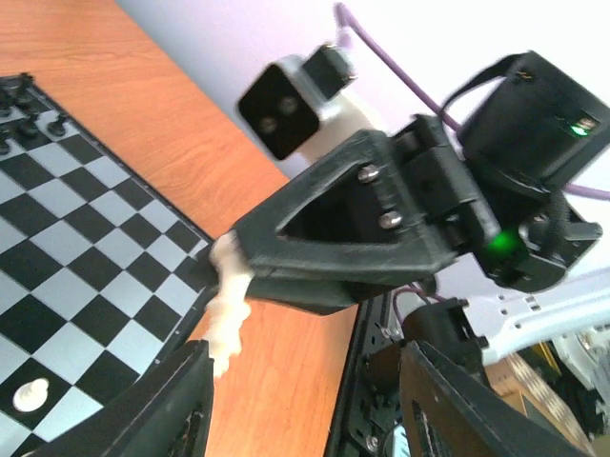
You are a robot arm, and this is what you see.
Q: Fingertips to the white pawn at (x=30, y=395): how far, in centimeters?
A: 21.1 cm
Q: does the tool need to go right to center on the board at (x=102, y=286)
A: nope
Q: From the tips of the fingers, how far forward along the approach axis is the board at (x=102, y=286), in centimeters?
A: 17.1 cm
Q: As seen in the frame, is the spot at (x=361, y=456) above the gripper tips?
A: nope
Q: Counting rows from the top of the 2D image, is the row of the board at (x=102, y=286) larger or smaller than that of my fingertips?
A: smaller
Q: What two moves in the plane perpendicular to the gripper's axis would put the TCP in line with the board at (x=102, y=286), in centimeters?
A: left 16.0 cm; down 9.0 cm
